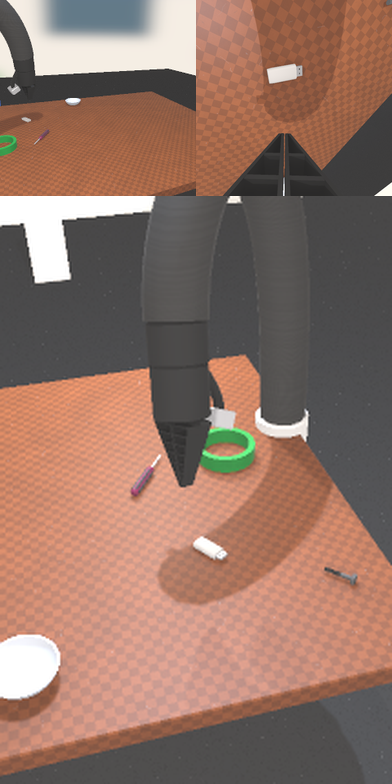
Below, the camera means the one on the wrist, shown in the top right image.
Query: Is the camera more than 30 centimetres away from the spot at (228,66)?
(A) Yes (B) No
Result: B
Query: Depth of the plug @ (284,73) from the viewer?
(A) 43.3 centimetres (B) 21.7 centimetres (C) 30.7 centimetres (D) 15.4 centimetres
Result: D
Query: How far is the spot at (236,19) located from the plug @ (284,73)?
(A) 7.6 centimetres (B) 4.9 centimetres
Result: A
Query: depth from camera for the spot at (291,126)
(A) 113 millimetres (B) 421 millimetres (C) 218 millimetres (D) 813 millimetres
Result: C
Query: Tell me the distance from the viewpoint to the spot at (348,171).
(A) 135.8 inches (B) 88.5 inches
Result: B
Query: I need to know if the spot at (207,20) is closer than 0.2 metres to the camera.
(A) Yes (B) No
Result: A
